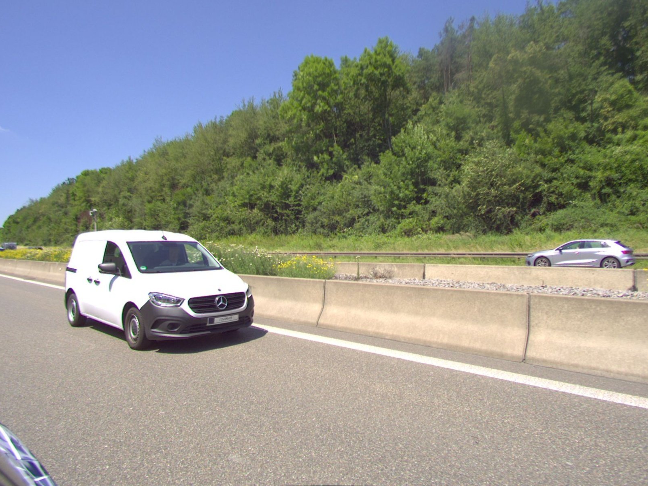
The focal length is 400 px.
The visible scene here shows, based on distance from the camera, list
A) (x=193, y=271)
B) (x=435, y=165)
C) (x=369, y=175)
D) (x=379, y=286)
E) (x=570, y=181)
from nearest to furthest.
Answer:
1. (x=379, y=286)
2. (x=193, y=271)
3. (x=570, y=181)
4. (x=435, y=165)
5. (x=369, y=175)

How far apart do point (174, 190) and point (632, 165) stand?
71.8 meters

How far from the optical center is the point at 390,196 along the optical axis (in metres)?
40.9

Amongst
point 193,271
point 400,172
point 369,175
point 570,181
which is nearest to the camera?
point 193,271

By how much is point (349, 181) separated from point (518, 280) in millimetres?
38826

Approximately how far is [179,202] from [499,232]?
51.5 meters

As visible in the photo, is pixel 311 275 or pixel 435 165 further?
pixel 435 165

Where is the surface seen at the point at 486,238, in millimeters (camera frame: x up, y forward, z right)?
(348, 29933, 12128)

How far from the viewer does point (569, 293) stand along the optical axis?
5846 mm

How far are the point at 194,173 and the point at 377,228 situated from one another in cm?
5124

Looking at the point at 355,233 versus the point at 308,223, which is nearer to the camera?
the point at 355,233

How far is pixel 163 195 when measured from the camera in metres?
76.8

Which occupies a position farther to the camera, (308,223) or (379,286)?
(308,223)

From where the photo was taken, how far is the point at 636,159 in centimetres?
2683

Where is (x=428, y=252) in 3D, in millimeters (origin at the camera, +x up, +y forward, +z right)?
(-684, 30176, 7864)

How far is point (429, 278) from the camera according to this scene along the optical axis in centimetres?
823

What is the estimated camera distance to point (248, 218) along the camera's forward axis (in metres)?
50.3

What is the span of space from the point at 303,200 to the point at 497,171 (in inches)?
837

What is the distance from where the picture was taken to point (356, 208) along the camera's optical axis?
42635 millimetres

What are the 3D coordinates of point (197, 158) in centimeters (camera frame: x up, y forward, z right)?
(1340, 6643, -2064)

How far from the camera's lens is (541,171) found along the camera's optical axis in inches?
1207

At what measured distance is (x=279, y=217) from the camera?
4857cm

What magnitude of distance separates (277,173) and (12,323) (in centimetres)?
4374
